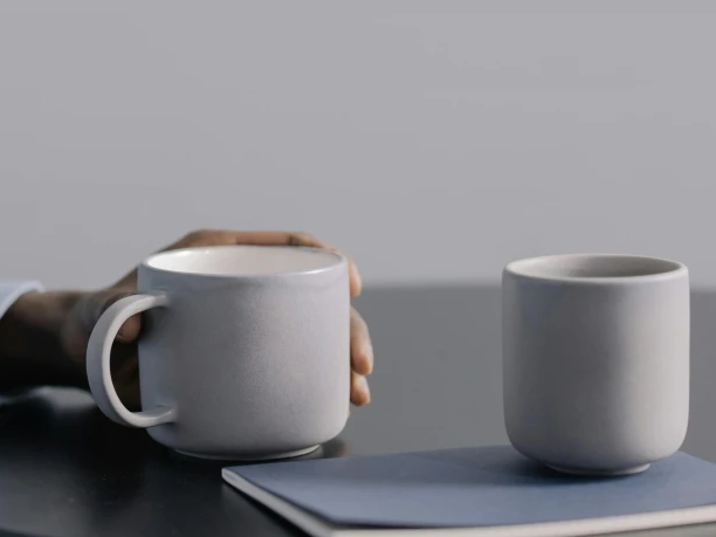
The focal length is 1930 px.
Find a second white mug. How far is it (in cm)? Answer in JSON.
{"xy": [596, 360], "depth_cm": 82.4}
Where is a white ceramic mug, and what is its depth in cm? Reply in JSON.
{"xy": [234, 351], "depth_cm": 86.8}
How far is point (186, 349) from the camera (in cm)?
87.3
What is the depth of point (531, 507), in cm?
79.6
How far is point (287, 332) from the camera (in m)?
0.87
